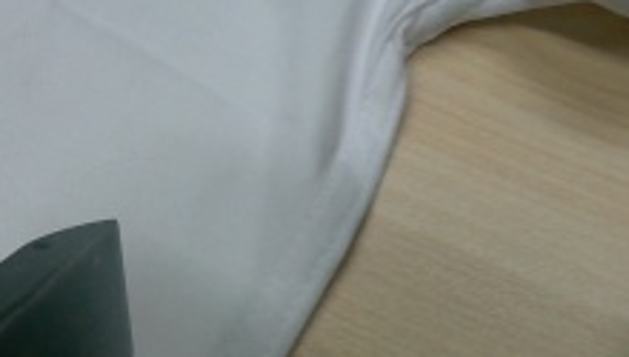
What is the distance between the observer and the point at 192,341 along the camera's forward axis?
0.362 feet

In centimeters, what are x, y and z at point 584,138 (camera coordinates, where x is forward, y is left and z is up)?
(12.2, -5.5, 0.8)

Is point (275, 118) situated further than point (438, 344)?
Yes

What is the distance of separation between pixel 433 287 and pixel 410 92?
1.78 inches

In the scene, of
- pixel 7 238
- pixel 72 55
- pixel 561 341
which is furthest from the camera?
pixel 72 55

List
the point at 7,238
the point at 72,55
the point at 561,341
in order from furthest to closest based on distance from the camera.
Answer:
the point at 72,55
the point at 7,238
the point at 561,341

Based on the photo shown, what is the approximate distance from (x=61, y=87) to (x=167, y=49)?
0.024 meters

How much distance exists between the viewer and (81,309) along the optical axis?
0.248 feet

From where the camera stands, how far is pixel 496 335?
0.104m

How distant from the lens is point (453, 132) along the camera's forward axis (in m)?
0.127

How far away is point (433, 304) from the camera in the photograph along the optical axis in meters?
0.108

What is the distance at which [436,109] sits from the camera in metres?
0.131

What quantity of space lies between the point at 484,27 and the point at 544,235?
0.055 metres

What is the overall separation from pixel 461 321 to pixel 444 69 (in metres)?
0.058

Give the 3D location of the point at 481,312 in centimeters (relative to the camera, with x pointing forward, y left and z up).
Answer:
(10.6, -2.9, -2.4)

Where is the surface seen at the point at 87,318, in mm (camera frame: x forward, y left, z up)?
(77, 27, -17)

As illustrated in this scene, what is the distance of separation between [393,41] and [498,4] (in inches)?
0.98

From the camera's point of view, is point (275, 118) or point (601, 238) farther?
point (275, 118)

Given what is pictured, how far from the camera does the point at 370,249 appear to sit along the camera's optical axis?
0.378ft

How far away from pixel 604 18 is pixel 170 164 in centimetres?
10.3

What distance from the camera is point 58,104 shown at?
14.2cm

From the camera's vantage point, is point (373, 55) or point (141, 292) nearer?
point (141, 292)

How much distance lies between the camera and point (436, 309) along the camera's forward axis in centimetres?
10.8
